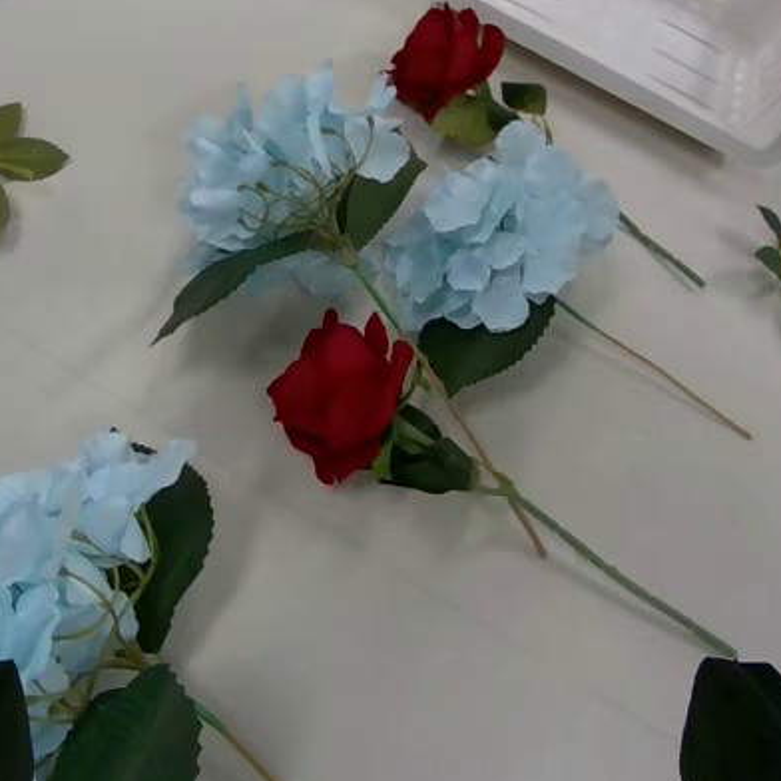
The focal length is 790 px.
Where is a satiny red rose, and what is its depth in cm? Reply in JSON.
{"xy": [339, 401], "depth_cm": 40.3}
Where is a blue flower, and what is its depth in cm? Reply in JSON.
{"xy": [515, 228], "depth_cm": 47.4}
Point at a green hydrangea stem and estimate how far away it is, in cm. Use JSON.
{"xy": [544, 520], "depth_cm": 46.2}
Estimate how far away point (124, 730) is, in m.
0.27
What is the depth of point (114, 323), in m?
0.45
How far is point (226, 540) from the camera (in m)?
0.40
